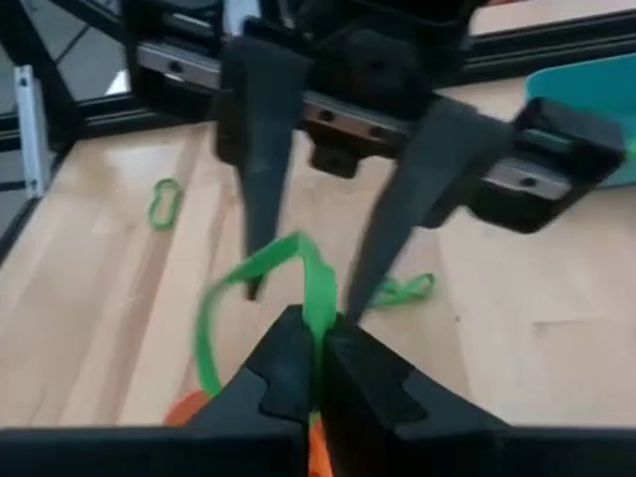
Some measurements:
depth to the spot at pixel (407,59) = 172 mm
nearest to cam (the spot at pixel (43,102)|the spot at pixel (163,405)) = the spot at pixel (163,405)
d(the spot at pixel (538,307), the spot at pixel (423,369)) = 91 mm
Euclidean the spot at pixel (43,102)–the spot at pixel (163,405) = 425 mm
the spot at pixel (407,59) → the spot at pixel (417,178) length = 45 mm
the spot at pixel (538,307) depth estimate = 337 mm
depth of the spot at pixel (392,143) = 186 mm
